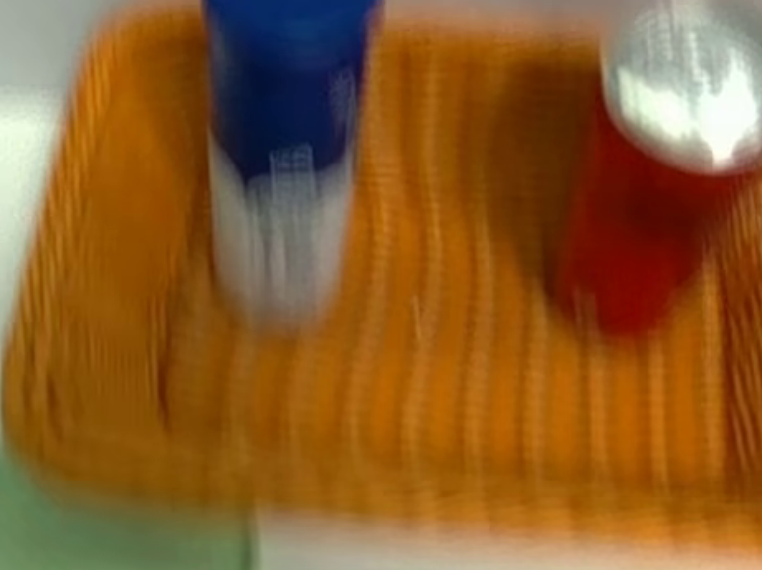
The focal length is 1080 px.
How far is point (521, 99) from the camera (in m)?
0.423
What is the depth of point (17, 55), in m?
0.476
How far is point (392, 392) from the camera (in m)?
0.422
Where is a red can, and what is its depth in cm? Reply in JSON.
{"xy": [700, 70], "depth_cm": 31.0}
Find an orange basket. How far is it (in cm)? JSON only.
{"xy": [443, 413], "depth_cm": 41.8}
